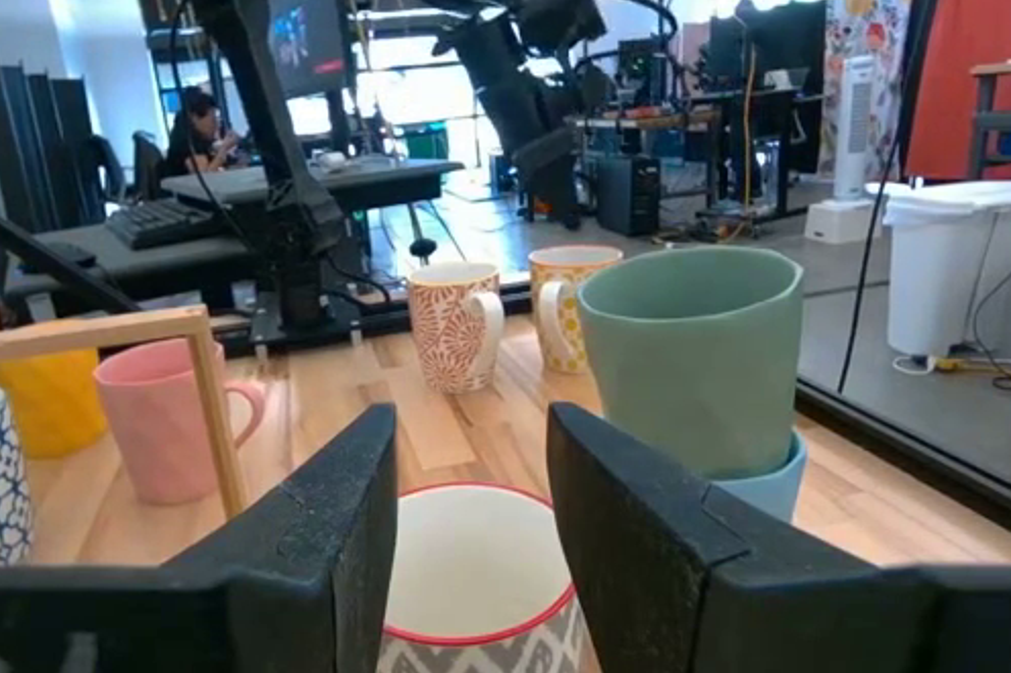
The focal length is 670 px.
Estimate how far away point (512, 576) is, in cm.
21.2
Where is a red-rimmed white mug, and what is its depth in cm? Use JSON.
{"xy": [484, 606], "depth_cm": 20.1}
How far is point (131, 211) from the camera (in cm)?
128.8
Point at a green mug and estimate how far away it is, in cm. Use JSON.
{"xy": [669, 388], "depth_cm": 25.8}
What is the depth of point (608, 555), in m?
0.08
